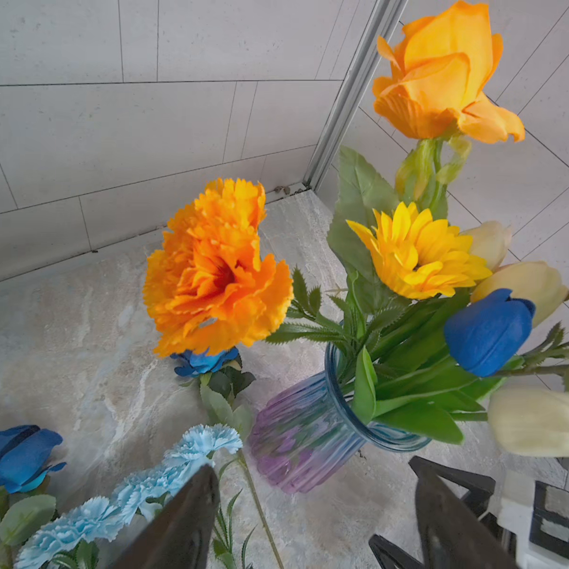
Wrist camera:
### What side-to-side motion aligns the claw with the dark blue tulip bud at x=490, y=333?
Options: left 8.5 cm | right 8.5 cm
right 8.5 cm

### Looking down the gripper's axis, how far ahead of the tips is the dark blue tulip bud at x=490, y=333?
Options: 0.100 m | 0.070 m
0.070 m

